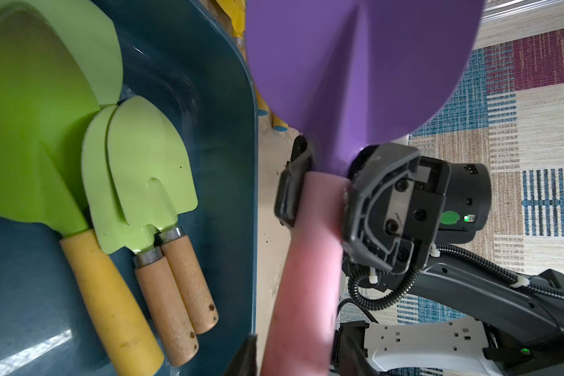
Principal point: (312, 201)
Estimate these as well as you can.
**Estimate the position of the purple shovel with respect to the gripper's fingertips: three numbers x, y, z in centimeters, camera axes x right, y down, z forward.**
(2.7, -10.0, -0.9)

